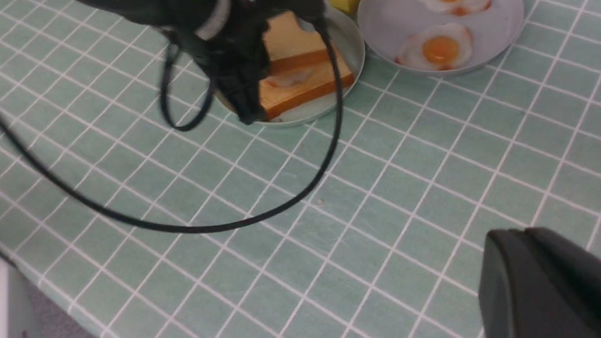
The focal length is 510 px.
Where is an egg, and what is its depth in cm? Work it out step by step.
Pixel: (436, 49)
Endpoints: (401, 46), (472, 46)
Apparent size = 472 - 401 = 71 px
True size: about 7.8 cm
Distance = focal length * true size / apparent size = 510 * 7.8 / 71 = 56.0 cm
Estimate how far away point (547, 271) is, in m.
0.093
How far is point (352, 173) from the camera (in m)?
0.526
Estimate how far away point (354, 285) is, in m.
0.464
